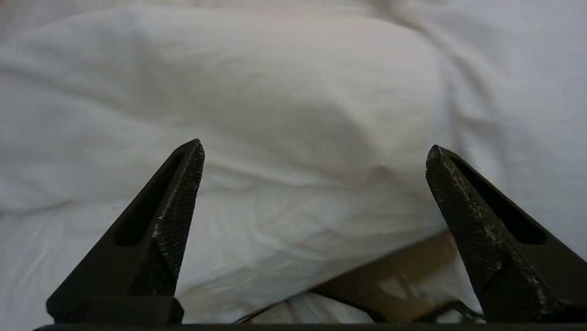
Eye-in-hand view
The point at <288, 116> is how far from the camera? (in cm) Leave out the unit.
34.4
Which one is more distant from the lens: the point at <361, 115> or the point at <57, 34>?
point at <57, 34>
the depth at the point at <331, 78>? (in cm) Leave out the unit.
32.2
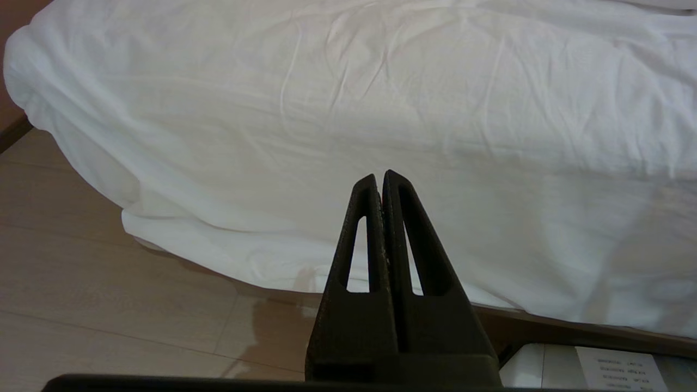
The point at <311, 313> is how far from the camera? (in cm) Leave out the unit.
75.7
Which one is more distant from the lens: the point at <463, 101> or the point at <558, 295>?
point at <558, 295>
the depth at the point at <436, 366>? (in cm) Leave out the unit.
6.4
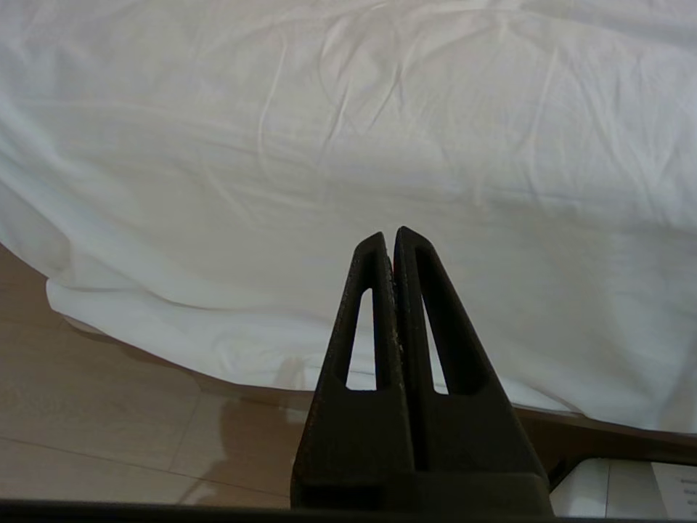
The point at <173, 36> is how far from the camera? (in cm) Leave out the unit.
37.1
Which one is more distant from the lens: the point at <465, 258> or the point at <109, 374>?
point at <109, 374>
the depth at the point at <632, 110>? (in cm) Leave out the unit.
32.0
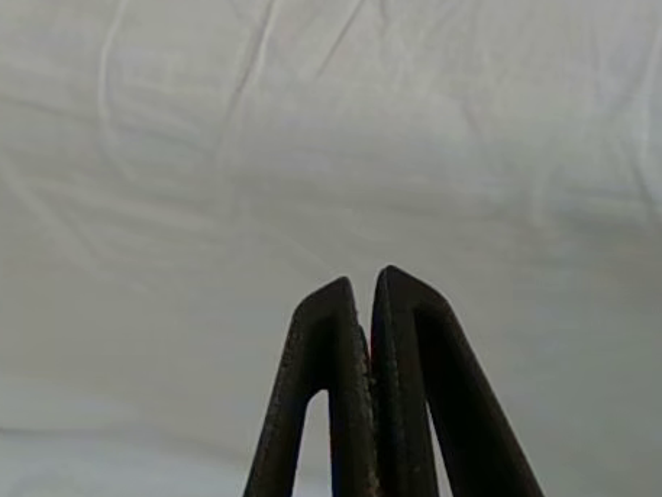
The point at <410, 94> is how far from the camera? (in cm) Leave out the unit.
33.3
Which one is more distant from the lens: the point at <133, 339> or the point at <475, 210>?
point at <133, 339>
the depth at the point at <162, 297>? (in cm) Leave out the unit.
38.6
